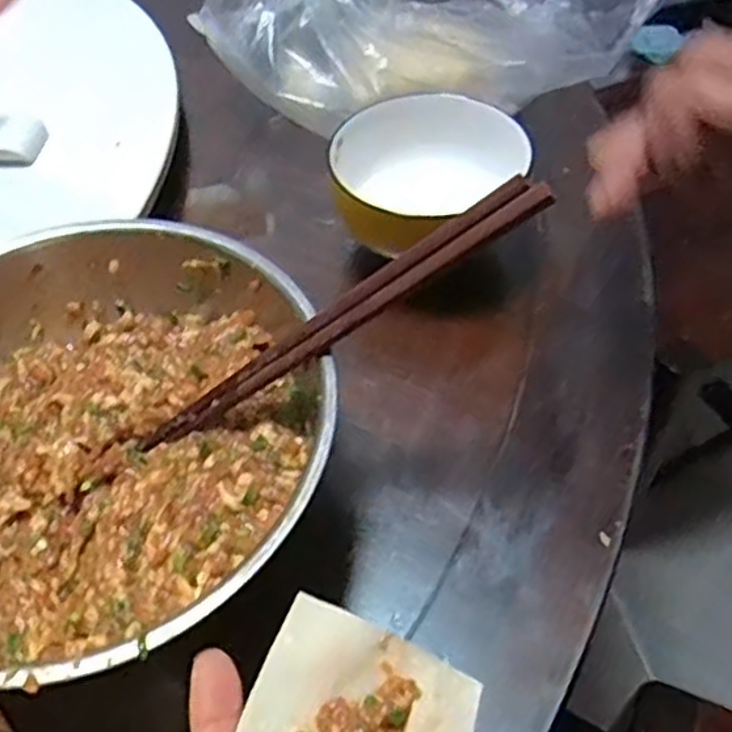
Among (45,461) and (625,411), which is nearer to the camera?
(45,461)

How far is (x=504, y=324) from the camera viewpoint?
1.521 ft

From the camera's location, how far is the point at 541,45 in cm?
53.7

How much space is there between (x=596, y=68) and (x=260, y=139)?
0.842ft

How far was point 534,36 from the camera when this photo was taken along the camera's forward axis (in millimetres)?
538

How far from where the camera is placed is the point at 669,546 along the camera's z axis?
48.33 inches

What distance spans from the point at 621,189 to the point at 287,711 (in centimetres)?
24.9

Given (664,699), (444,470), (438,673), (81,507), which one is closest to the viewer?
(438,673)

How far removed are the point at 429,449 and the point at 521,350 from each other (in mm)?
82

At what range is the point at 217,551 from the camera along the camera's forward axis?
329mm

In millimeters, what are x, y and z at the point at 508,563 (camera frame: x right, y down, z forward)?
(63, 88, 373)

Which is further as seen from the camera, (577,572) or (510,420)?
(510,420)

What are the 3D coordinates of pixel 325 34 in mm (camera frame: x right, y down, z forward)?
(-26, -219, 506)

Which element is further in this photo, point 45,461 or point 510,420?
point 510,420

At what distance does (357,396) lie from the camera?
431 millimetres

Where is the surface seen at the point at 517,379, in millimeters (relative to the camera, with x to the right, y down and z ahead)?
(80, 6, 436)

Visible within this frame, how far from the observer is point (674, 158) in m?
0.32

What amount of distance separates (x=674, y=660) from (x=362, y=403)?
0.93m

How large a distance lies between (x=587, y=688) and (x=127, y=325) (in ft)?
3.07

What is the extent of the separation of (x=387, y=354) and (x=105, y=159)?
24.3 cm

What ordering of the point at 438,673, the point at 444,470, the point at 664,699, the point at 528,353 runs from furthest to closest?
the point at 664,699, the point at 528,353, the point at 444,470, the point at 438,673

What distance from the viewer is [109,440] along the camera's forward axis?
0.37 m

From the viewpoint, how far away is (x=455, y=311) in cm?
47.1
